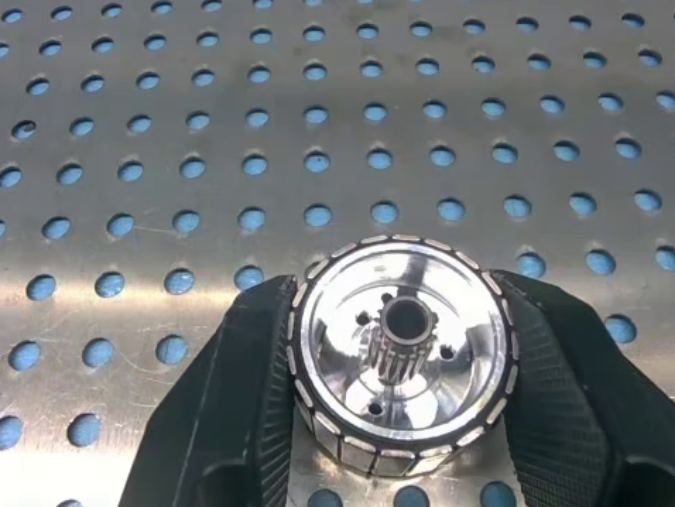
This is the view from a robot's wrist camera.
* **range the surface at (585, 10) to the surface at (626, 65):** 25 mm
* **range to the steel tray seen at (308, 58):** 165 mm
